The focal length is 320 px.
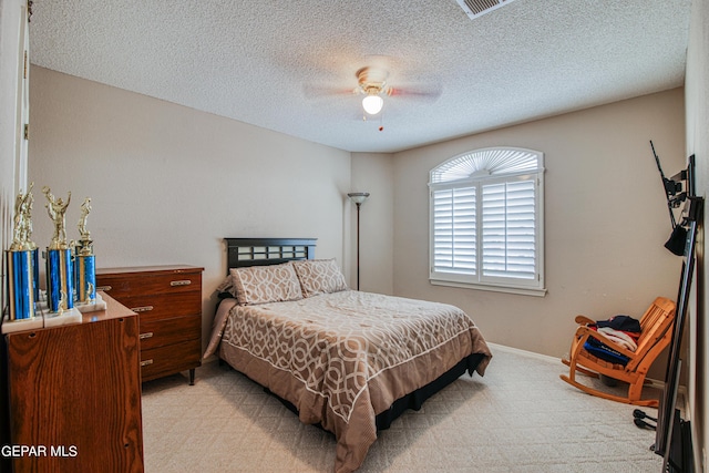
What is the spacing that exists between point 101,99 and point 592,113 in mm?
4523

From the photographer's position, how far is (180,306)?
277cm

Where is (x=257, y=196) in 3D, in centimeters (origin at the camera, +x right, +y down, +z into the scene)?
(-114, -47, 380)

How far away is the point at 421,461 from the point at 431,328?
0.92 metres

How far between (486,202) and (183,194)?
336cm

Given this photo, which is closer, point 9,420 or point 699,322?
point 9,420

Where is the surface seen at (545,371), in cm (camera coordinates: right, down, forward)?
(186, 132, 314)

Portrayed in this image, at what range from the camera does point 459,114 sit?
337 cm

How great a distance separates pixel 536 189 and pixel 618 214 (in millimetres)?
751

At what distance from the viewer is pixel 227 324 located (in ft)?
9.94

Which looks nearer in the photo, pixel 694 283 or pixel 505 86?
pixel 694 283

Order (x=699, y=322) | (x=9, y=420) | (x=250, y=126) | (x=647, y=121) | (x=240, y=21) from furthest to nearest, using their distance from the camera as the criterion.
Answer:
(x=250, y=126) > (x=647, y=121) > (x=240, y=21) > (x=699, y=322) > (x=9, y=420)

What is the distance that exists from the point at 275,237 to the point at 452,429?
274 centimetres

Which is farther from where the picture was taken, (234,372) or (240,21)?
(234,372)

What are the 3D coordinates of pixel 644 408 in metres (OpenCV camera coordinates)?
(2.23, 1.32, 2.48)

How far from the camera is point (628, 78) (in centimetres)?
260

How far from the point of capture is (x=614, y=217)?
305 centimetres

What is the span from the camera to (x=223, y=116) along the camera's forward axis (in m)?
3.50

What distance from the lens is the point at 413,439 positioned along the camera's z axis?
2.10 meters

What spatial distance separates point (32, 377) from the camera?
35.0 inches

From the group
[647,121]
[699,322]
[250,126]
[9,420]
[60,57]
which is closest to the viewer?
[9,420]

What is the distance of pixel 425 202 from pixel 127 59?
3.52 m

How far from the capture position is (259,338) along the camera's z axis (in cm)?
263
